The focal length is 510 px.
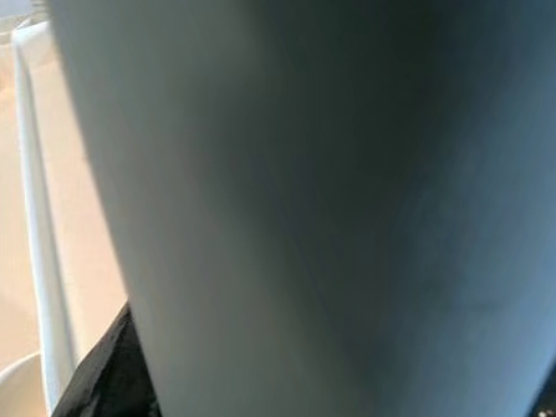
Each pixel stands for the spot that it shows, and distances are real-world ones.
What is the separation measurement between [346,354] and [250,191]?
0.068 feet

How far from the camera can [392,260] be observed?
51 mm

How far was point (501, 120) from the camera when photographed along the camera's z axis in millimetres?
47

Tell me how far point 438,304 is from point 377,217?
1.2 centimetres

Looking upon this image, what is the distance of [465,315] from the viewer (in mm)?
54

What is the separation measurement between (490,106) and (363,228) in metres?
0.016

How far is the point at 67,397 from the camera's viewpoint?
64mm

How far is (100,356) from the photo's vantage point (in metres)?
0.067

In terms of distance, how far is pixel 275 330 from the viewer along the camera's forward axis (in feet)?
0.179

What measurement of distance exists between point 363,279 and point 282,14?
27mm

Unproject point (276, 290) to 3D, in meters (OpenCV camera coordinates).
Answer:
(0.000, 0.009, 0.053)

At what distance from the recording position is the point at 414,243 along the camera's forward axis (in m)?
0.050

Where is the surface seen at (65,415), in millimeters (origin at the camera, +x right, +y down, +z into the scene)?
(-26, 26, 61)

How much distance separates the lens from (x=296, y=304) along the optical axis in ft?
0.174

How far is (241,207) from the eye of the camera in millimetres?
51

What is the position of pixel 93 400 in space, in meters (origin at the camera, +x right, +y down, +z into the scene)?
(-0.023, 0.023, 0.061)
